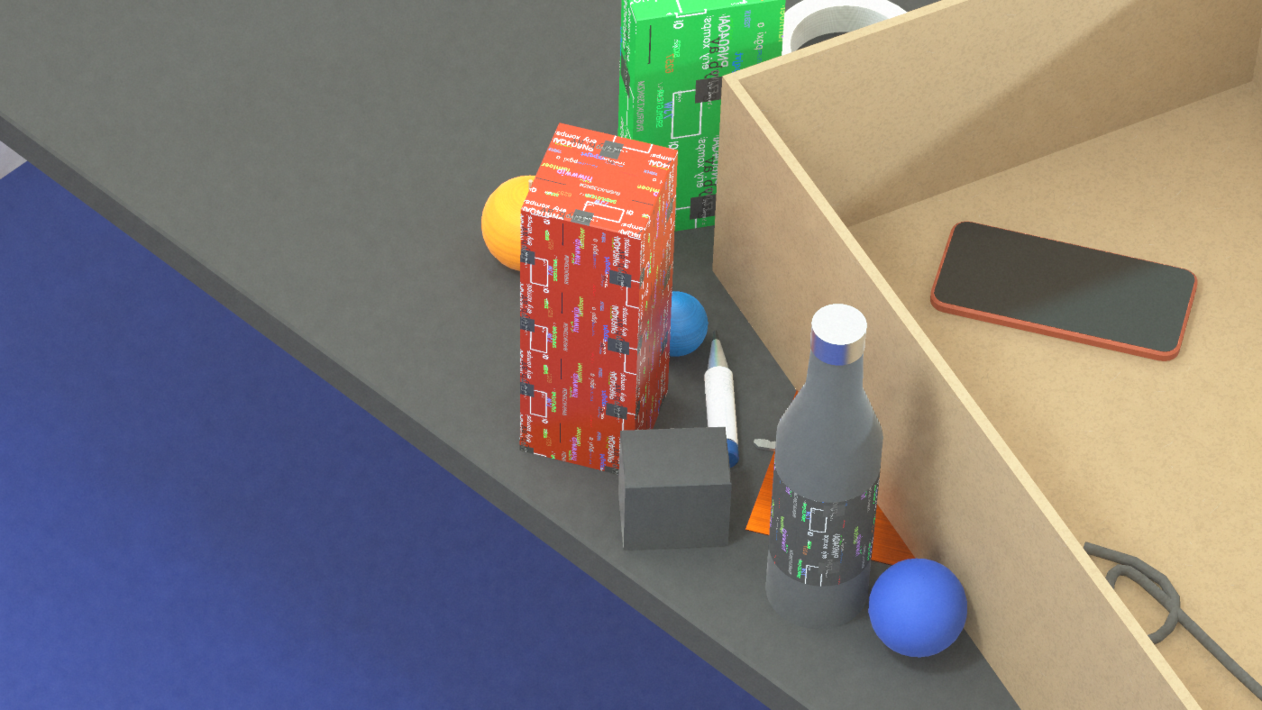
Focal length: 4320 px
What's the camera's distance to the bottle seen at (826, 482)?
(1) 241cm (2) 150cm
(1) 241cm
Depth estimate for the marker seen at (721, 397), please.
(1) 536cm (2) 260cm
(2) 260cm
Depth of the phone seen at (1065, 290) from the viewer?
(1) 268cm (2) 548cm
(1) 268cm
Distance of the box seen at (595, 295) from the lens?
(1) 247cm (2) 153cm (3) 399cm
(1) 247cm
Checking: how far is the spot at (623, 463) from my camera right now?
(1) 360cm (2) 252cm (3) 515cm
(2) 252cm
